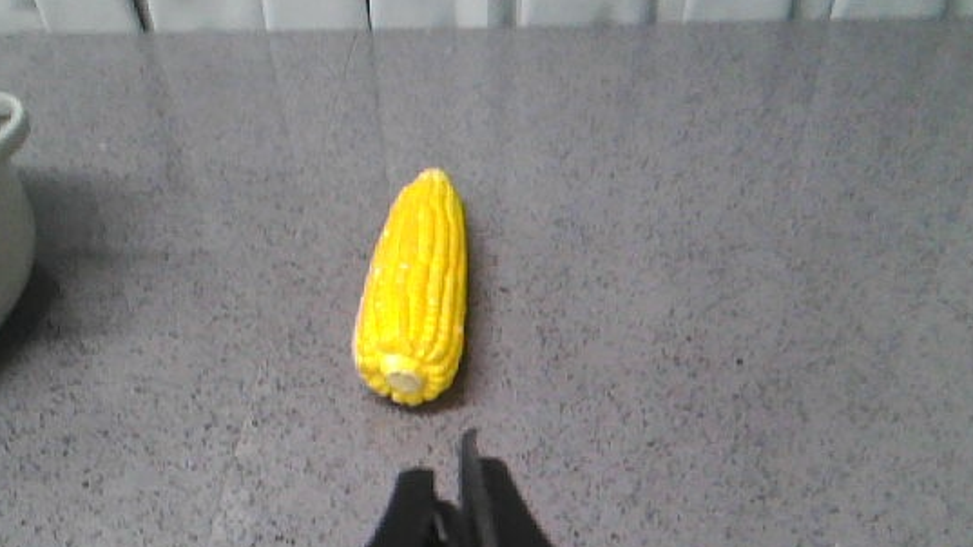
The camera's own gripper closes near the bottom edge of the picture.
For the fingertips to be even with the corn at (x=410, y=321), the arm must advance 27.7 cm.
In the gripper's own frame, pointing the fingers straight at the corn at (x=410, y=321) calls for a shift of 1.8 cm to the left and 8.4 cm down.
